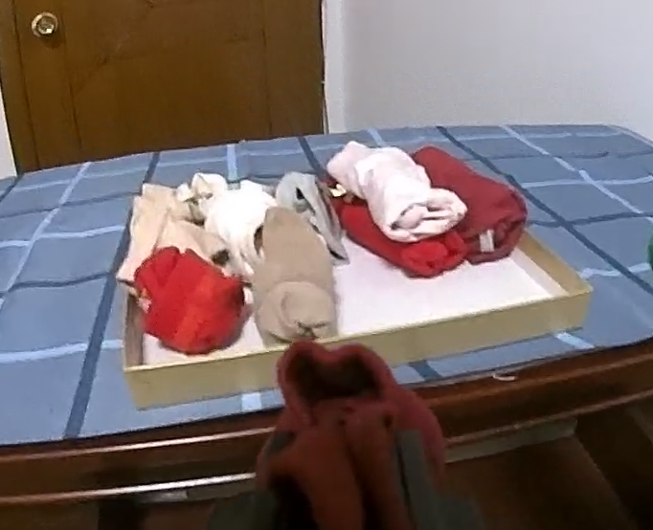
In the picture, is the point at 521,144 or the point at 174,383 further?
the point at 521,144

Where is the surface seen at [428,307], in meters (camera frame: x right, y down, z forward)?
(0.074, 0.031, 0.419)

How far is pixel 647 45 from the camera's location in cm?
80.3

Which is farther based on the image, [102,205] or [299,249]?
[102,205]

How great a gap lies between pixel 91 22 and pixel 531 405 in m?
1.387

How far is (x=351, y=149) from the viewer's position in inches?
19.26

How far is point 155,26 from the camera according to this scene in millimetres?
1397

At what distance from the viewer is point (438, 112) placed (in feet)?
4.515

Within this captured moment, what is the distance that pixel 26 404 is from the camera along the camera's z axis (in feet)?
1.084

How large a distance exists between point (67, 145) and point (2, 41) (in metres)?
0.333

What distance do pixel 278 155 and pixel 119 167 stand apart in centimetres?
22.0

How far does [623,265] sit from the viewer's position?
461mm

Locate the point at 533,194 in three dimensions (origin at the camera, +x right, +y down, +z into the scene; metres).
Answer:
(0.226, -0.079, 0.610)

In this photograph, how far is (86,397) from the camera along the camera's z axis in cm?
33.5

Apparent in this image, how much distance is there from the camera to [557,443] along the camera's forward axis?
0.487 metres

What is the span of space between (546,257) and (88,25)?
1.313m

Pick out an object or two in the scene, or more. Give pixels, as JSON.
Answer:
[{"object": "shallow drawer tray", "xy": [457, 298]}]

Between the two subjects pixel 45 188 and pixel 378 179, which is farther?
pixel 45 188
